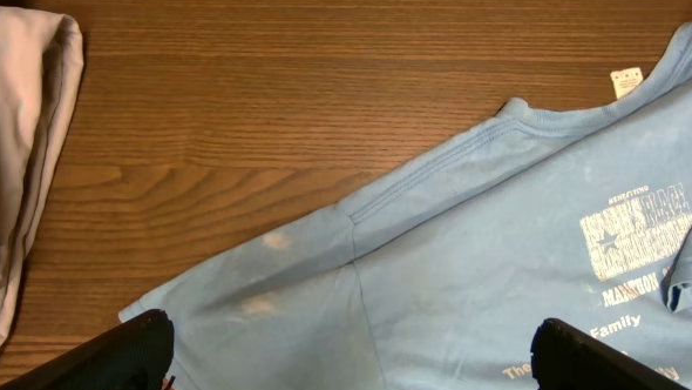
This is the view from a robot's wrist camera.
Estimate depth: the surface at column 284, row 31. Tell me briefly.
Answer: 0.306 m, roughly.
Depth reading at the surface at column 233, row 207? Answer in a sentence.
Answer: That's 0.287 m.
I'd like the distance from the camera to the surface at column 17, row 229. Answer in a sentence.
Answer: The depth is 0.265 m.
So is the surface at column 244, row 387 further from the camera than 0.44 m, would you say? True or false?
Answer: False.
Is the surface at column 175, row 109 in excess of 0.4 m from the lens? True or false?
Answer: False.
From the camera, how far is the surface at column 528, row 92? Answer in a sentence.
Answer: The depth is 0.303 m.
